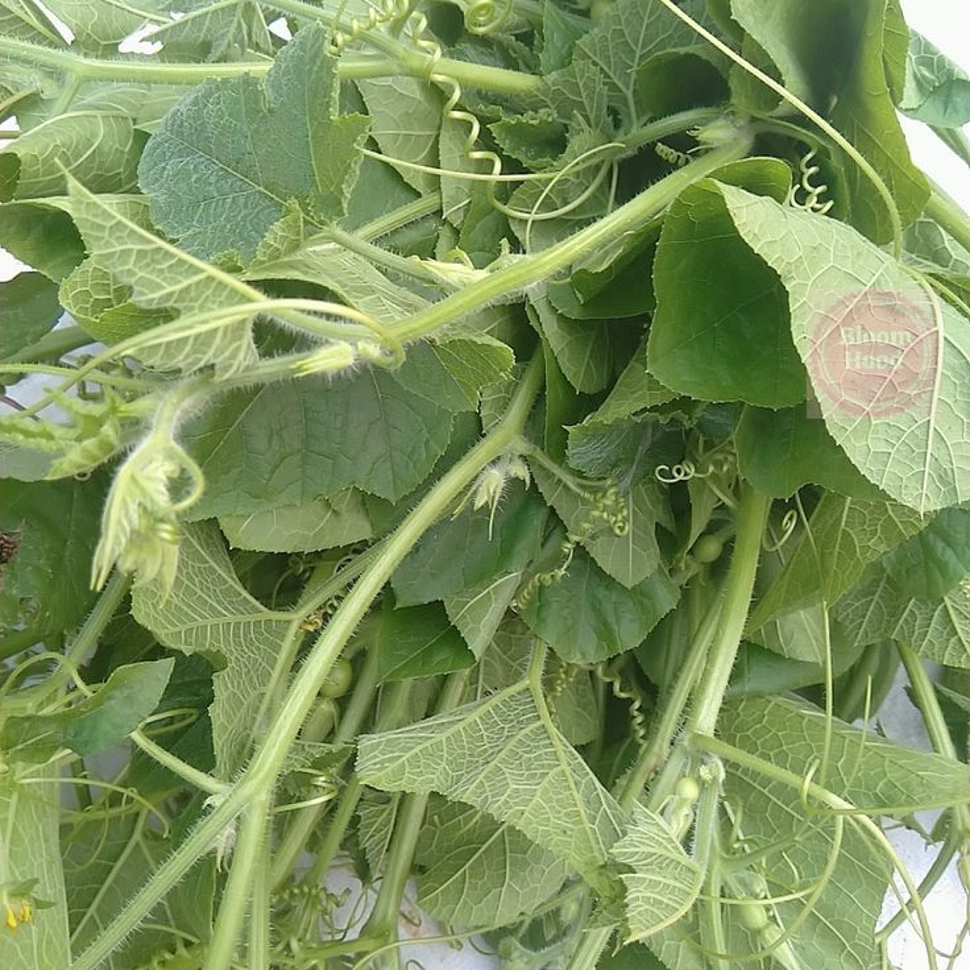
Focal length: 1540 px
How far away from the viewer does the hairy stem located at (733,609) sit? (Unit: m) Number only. 0.564
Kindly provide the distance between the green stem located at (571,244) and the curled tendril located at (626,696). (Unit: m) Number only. 0.207
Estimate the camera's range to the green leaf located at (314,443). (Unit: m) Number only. 0.533
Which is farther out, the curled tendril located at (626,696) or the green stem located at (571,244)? curled tendril
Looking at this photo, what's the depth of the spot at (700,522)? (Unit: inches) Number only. 23.4
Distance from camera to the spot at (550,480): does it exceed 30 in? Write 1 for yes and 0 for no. 0
